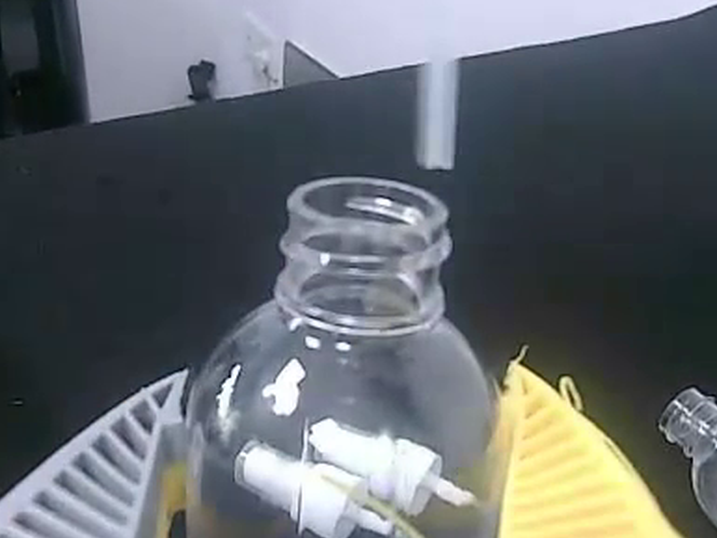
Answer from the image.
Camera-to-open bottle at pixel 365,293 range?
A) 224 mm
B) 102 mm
B
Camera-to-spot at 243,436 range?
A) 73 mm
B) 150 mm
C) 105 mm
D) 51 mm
C
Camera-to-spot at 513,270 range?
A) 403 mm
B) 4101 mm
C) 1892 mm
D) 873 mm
A
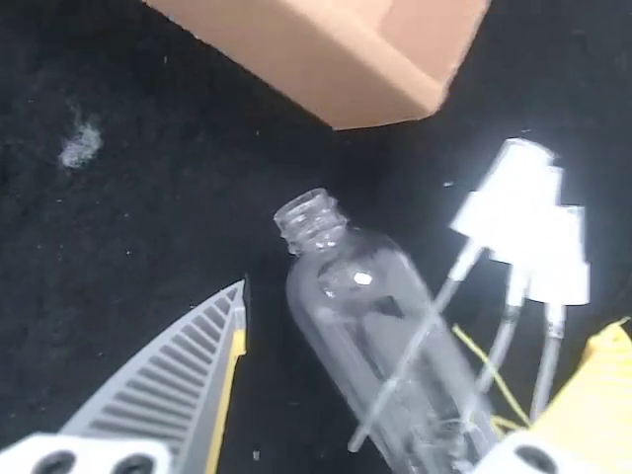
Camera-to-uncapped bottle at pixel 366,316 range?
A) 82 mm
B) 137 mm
B
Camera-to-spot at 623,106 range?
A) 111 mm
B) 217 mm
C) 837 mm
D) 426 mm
B
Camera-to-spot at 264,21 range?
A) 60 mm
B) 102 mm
B
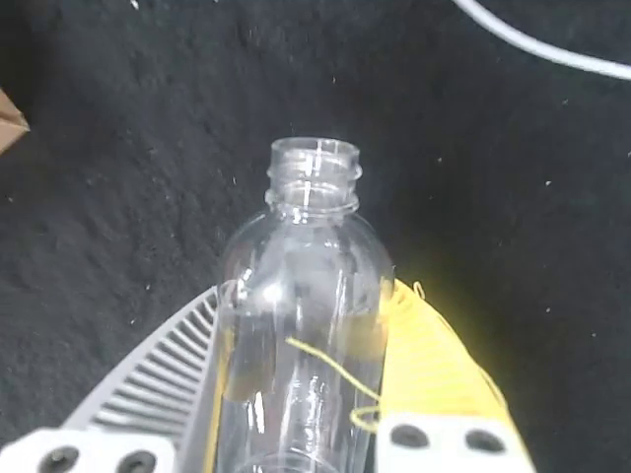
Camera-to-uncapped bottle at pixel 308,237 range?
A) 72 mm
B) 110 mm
B
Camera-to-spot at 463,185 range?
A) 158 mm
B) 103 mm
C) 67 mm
A
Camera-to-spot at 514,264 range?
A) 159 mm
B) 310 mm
A
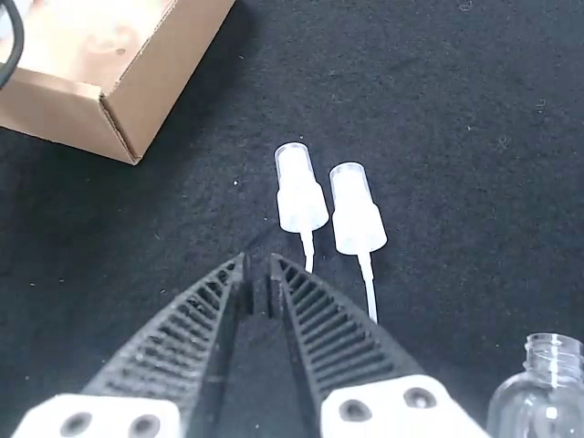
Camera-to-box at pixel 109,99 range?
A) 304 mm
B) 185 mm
B
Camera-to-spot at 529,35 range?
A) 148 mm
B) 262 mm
B
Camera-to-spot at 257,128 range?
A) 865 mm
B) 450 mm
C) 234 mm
C
